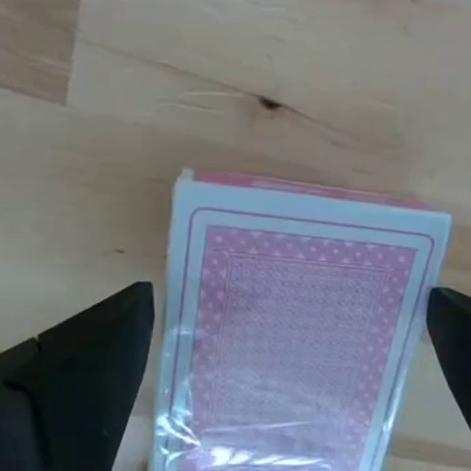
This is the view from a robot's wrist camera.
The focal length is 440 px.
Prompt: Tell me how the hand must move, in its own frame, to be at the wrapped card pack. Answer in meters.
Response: Travel 0.000 m right, 0.009 m down and 0.001 m back.

